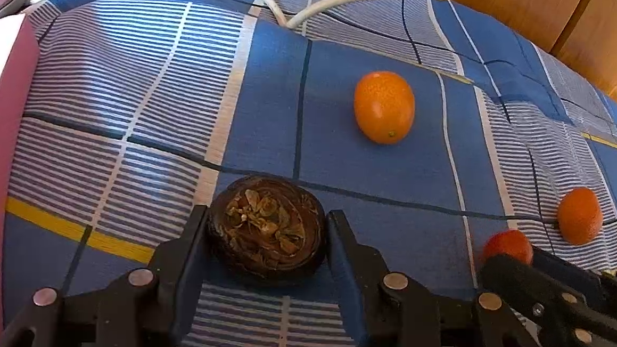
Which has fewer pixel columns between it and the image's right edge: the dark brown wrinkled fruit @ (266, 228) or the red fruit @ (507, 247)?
The red fruit
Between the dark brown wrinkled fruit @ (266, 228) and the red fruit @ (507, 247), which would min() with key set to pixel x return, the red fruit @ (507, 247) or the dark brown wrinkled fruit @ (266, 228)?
The dark brown wrinkled fruit
